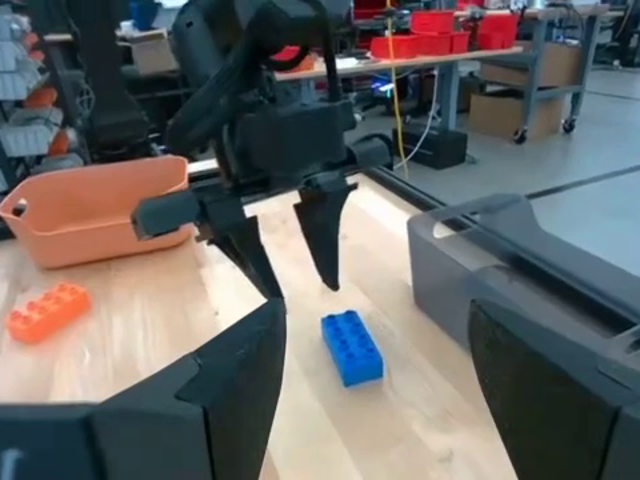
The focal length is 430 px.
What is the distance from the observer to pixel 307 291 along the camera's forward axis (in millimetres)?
439

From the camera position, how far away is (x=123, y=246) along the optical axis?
0.510 meters

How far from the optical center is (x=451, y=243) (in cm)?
42.5

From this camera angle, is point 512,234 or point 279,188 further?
point 512,234

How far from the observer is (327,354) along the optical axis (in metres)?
0.360

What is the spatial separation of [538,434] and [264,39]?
0.228m

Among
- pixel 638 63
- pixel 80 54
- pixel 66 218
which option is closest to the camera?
pixel 80 54

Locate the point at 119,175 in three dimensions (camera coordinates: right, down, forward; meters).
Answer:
(-0.260, -0.084, 0.571)

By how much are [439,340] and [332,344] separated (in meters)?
0.093

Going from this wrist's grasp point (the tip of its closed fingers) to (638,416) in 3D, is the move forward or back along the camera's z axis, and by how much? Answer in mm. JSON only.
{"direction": "back", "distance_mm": 55}

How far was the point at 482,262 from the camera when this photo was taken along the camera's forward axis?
45.2 centimetres

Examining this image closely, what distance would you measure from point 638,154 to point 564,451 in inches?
148.01

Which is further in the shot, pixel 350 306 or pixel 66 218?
pixel 66 218

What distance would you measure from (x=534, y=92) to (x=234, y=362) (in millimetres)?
3645

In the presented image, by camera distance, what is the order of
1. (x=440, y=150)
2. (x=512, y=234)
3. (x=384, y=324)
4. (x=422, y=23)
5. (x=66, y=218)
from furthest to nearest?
1. (x=440, y=150)
2. (x=422, y=23)
3. (x=66, y=218)
4. (x=512, y=234)
5. (x=384, y=324)

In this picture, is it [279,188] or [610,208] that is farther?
[610,208]

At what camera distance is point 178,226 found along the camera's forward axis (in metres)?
0.251

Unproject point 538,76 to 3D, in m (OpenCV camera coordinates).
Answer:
(1.591, -1.190, 3.096)

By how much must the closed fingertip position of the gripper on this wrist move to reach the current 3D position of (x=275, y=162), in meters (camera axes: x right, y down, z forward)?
(-0.039, -0.063, 0.137)

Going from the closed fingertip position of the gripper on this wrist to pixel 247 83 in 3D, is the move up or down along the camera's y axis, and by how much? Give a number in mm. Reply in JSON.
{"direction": "up", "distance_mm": 115}

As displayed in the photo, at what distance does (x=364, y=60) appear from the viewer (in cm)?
255.4

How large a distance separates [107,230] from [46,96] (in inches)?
91.77

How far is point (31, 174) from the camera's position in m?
2.259

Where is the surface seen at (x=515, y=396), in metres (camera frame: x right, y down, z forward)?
(0.038, 0.030, 0.082)

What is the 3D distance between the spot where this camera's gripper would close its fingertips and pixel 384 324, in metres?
0.288

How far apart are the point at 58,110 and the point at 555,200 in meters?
2.840

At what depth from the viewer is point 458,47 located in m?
2.612
